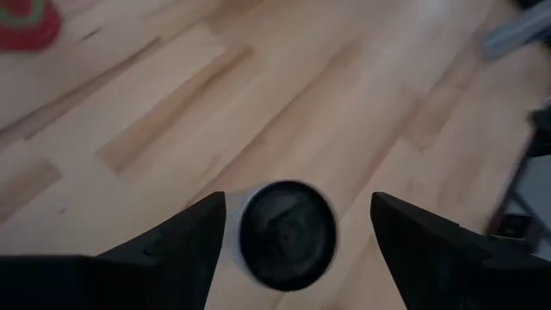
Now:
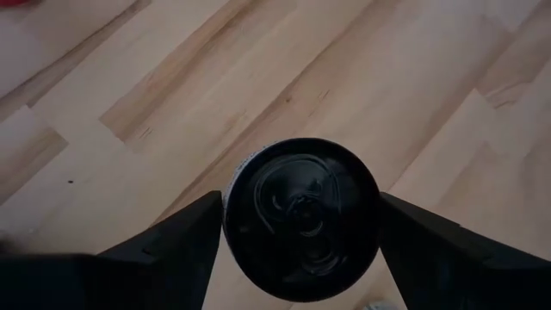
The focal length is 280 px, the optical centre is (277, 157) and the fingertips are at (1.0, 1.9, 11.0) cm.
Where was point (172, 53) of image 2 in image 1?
[164, 99]
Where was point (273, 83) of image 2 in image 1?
[249, 128]
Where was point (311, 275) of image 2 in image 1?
[292, 273]
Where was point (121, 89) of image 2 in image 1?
[118, 127]
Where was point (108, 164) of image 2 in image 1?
[101, 194]
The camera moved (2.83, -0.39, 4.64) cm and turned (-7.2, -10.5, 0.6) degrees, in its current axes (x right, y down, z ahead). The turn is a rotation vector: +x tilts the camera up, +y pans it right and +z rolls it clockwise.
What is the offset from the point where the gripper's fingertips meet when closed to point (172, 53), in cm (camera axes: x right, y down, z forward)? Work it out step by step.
Same point in image 1: (164, 99)
Lens distortion: small
Without the rotation = (164, 99) rotated by (7.2, 10.5, -0.6) degrees = (217, 66)
Shift in x = 217 − 172 = 45 px
Pixels from centre = 217 − 277 = -60 px
Depth = (focal length × move right − pixels from centre × move ahead) / shift = (280 × 2.83 − (-60) × 4.64) / 45 = (792.4 − (-278.4)) / 45 = 1070.8 / 45 = 23.8 cm
Right of the camera = (x − centre x) × depth / focal length = (172 − 277) × 23.8 / 280 = -8.9 cm
Down from the camera = (y − centre y) × depth / focal length = (53 − 157) × 23.8 / 280 = -8.8 cm
From the fingertips = (right, down, depth) − fingertips = (-8.9, -8.8, 23.8) − (1.0, 1.9, 11.0) = (-9.9, -10.7, 12.8) cm
Would the fingertips close on that exact spot? no
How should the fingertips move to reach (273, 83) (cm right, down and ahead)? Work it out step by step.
Same point in image 1: (249, 128)
Lens distortion: small
Without the rotation = (249, 128) rotated by (7.2, 10.5, -0.6) degrees = (300, 92)
Shift in x = 300 − 273 = 27 px
Pixels from centre = 300 − 277 = 23 px
Depth = (focal length × move right − pixels from centre × move ahead) / shift = (280 × 2.83 − 23 × 4.64) / 27 = (792.4 − 106.72) / 27 = 685.68 / 27 = 25.4 cm
Right of the camera = (x − centre x) × depth / focal length = (273 − 277) × 25.4 / 280 = -0.4 cm
Down from the camera = (y − centre y) × depth / focal length = (83 − 157) × 25.4 / 280 = -6.7 cm
From the fingertips = (right, down, depth) − fingertips = (-0.4, -6.7, 25.4) − (1.0, 1.9, 11.0) = (-1.4, -8.6, 14.4) cm
Would the fingertips close on that exact spot? no
